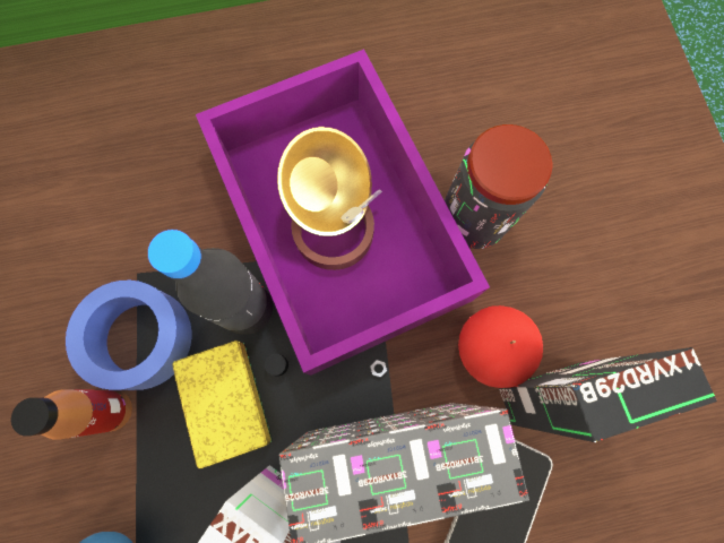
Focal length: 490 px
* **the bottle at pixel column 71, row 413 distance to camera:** 42.2 cm
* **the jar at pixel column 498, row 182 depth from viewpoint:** 43.4 cm
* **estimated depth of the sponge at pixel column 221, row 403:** 49.6 cm
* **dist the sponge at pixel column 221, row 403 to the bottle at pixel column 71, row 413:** 13.1 cm
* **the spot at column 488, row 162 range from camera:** 43.8 cm
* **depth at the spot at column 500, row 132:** 44.5 cm
